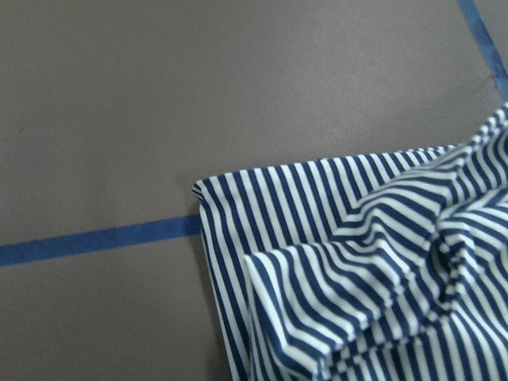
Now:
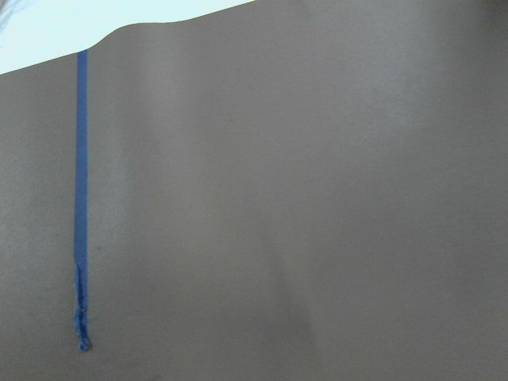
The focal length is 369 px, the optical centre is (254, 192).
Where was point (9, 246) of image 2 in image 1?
out of view
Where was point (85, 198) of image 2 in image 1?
out of view
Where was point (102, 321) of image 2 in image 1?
out of view
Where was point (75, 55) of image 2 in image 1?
out of view
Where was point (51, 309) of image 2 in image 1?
out of view
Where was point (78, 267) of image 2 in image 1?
out of view
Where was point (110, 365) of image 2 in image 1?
out of view
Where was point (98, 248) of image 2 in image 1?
out of view
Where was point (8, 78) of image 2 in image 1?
out of view
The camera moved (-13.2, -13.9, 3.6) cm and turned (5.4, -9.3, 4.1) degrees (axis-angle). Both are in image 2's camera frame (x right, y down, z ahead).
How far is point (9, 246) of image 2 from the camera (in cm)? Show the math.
Same point in image 1: out of view, so can't triangulate
Depth ~ 25.9 cm
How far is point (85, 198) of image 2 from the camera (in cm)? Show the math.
Same point in image 1: out of view, so can't triangulate
Depth ~ 26.3 cm
